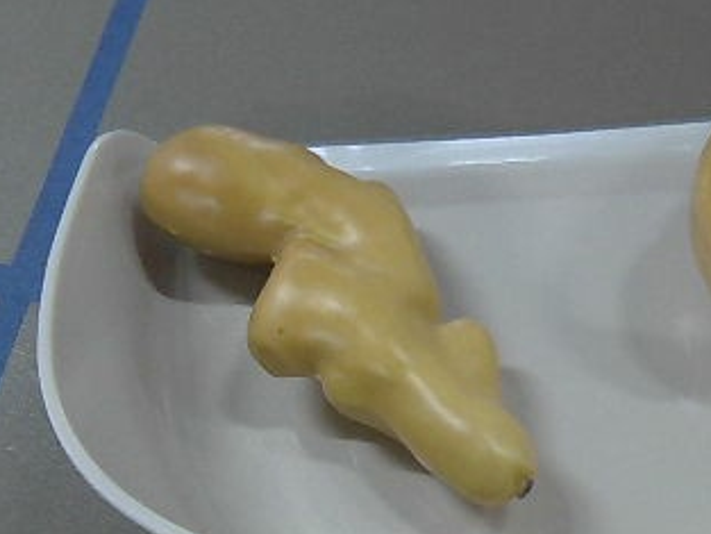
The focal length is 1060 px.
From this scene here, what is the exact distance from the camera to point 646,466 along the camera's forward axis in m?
0.239

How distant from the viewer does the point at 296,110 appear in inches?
13.05

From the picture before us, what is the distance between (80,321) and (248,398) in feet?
0.147

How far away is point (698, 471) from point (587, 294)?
5.4 centimetres

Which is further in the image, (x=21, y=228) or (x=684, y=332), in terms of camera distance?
(x=21, y=228)

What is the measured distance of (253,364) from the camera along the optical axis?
265 millimetres

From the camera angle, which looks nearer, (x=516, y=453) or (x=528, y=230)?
(x=516, y=453)

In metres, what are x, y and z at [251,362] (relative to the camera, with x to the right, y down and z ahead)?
(-0.026, 0.024, 0.266)

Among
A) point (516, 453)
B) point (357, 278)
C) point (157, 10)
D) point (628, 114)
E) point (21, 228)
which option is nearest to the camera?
point (516, 453)

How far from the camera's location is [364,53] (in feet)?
1.105

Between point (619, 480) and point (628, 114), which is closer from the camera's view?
point (619, 480)

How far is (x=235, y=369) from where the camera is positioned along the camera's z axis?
0.265 metres

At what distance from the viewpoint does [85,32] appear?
362 millimetres

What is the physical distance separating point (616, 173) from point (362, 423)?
0.094m

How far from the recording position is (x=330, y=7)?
1.142 feet

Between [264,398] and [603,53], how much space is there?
14.9 cm

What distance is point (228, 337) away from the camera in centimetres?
26.9

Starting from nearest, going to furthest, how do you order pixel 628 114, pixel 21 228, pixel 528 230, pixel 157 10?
pixel 528 230, pixel 628 114, pixel 21 228, pixel 157 10

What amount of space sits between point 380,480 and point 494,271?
6.2cm

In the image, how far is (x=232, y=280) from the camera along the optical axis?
27.5 cm

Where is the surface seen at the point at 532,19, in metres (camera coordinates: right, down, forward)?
(0.055, -0.076, 0.331)

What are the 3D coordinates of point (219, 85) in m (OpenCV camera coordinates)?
(-0.041, -0.055, 0.342)

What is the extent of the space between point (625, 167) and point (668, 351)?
0.053 metres
